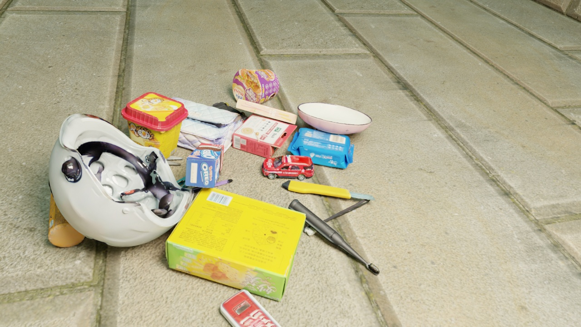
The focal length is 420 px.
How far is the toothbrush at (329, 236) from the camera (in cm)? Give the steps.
Edges: (289, 203), (379, 273)
Real size across the line of sight ≈ 21.6 cm
Size in pixels = √((379 - 289)² + (273 - 203)²) = 114 px
Distance = focal length × real size / size in pixels = 420 × 21.6 / 114 = 79.6 cm
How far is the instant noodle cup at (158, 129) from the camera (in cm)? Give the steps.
Edges: (121, 109), (178, 139)
Real size across the line of sight ≈ 14.1 cm
Size in pixels = √((178 - 121)² + (139 - 109)²) = 64 px
Distance = focal length × real size / size in pixels = 420 × 14.1 / 64 = 92.5 cm
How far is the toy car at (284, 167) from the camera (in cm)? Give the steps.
Edges: (261, 166), (313, 168)
Real size across the line of sight ≈ 11.9 cm
Size in pixels = √((313 - 261)² + (168 - 166)²) = 52 px
Distance = focal length × real size / size in pixels = 420 × 11.9 / 52 = 96.1 cm
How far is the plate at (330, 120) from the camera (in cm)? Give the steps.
Edges: (297, 111), (371, 123)
Real size across the line of sight ≈ 19.1 cm
Size in pixels = √((371 - 297)² + (123 - 111)²) = 75 px
Distance = focal length × real size / size in pixels = 420 × 19.1 / 75 = 107.0 cm
